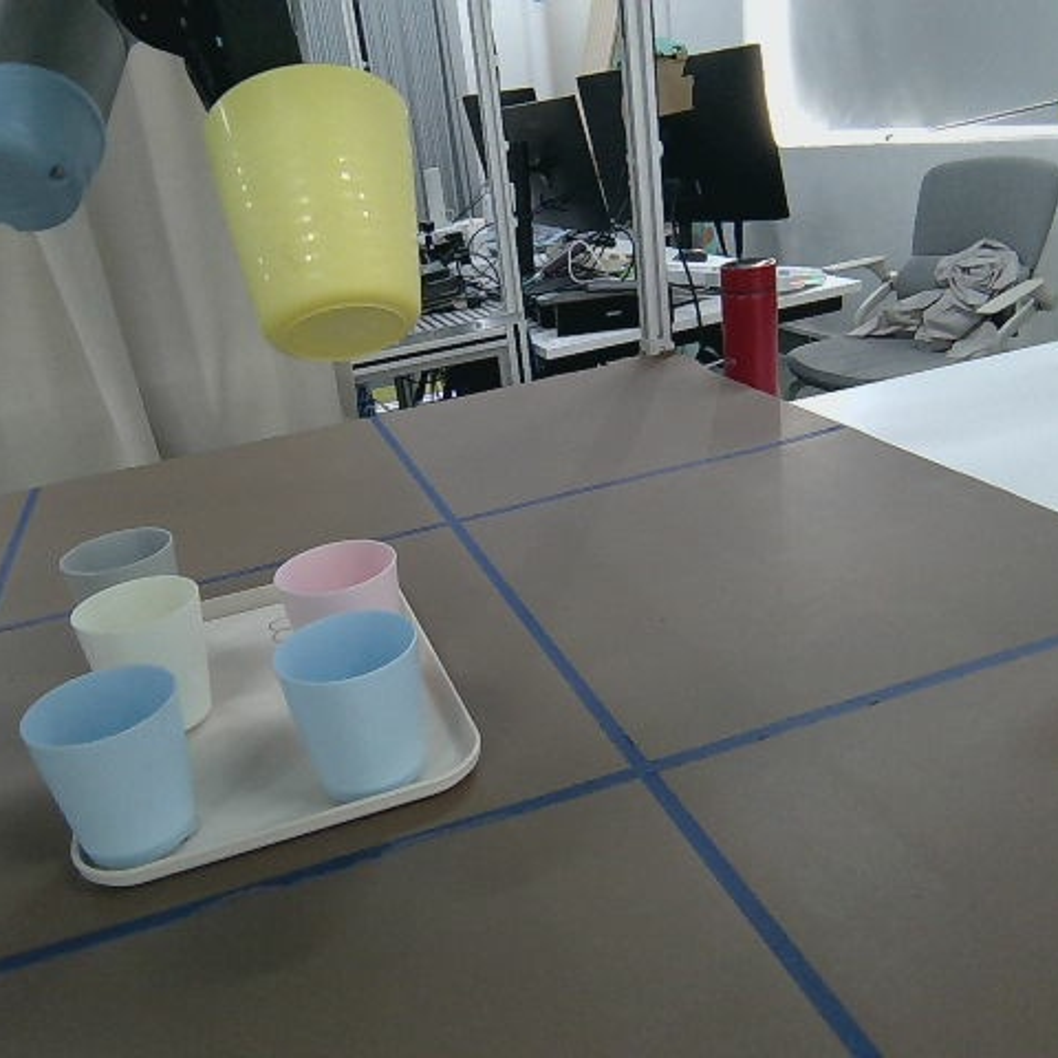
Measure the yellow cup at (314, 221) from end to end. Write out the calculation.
Real span: about 11.9 cm
Edge pixels: (302, 64), (325, 359)
Span in pixels = sqrt((325 - 302)^2 + (359 - 64)^2) = 296 px
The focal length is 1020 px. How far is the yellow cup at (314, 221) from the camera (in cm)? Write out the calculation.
Distance from the camera = focal length * real span / span in pixels = 1020 * 11.9 / 296 = 41.0 cm
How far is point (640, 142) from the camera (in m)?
1.206
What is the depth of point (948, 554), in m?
0.716
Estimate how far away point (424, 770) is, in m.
0.567
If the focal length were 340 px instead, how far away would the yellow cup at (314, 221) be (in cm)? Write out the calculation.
Distance from the camera = focal length * real span / span in pixels = 340 * 11.9 / 296 = 13.7 cm
